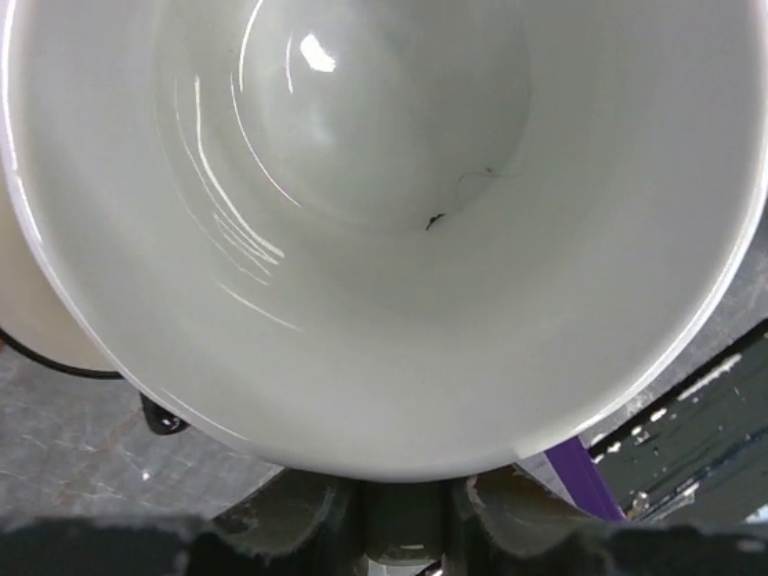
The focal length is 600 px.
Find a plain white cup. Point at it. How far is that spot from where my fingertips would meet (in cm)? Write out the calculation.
Where the fingertips would meet: at (405, 408), depth ≈ 14.9 cm
Plain white cup: at (246, 138), depth ≈ 14.6 cm
Forward = object depth − fingertip depth = 14.6 − 14.9 = -0.3 cm
Right of the fingertips ≈ -3.9 cm
Down from the fingertips ≈ -6.6 cm
Total distance = √(forward² + right² + down²) = √((-0.3)² + (-3.9)² + (-6.6)²) = 7.7 cm
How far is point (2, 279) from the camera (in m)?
0.192
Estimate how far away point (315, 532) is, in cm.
6.9
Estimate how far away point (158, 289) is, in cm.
10.4
